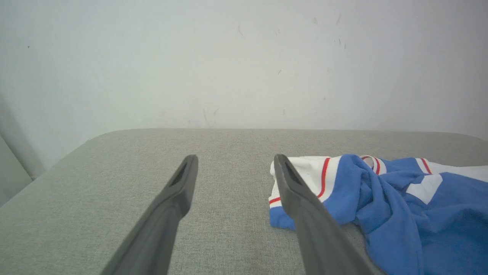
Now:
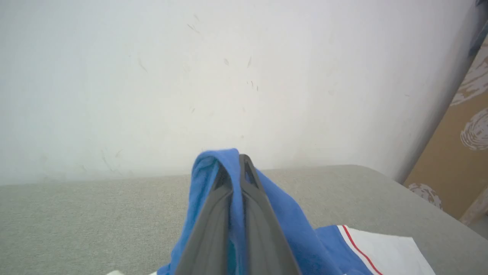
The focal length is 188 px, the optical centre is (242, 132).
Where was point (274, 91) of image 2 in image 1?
[362, 49]
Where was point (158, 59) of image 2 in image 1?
[253, 23]
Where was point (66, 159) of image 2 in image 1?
[179, 113]
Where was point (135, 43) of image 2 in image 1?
[235, 11]
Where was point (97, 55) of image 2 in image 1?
[206, 25]
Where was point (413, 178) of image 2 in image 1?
out of view
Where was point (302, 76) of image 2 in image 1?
[395, 31]
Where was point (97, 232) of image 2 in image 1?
[222, 150]
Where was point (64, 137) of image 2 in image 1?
[179, 95]
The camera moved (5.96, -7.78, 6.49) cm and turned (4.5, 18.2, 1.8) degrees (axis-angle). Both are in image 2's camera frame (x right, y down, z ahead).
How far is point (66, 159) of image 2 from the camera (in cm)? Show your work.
Same point in image 1: (179, 113)
Lens distortion: too large to triangulate
Depth ≈ 48.1 cm
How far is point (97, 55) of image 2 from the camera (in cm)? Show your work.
Same point in image 1: (206, 25)
Lens distortion: too large to triangulate
Depth ≈ 40.2 cm
